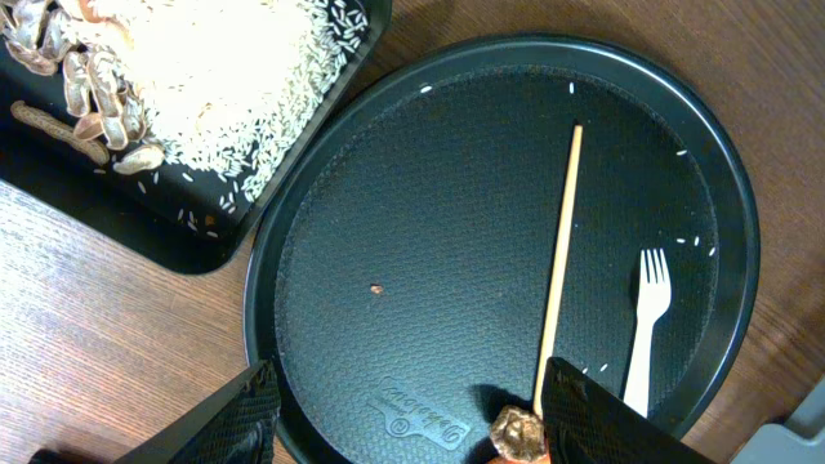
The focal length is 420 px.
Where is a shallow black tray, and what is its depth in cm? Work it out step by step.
Pixel: (414, 210)
Edges: (249, 275), (755, 221)
Apparent span = sqrt((755 - 249)^2 + (275 - 221)^2) = 509 px
Real span ≈ 35.3 cm
Distance from the camera = focal length * real span / apparent span = 420 * 35.3 / 509 = 29.1 cm
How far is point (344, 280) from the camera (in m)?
0.276
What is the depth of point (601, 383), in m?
0.331
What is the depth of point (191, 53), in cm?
22.5
